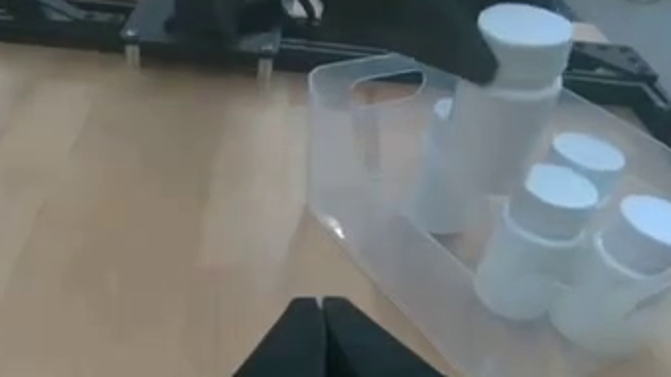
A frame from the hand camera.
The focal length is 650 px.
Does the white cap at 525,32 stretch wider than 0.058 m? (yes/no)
no
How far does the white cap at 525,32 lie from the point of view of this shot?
24.8 cm
